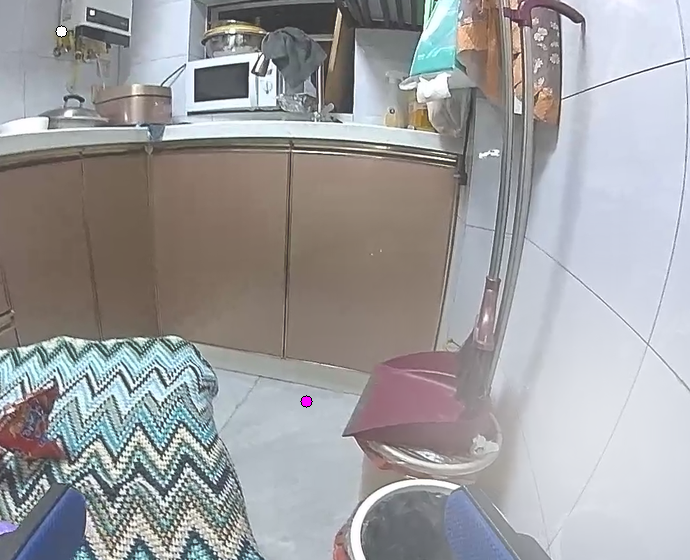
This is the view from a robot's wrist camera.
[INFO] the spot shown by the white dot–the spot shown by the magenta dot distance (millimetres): 1725
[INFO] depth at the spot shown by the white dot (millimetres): 1240
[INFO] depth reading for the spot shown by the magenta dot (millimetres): 1260
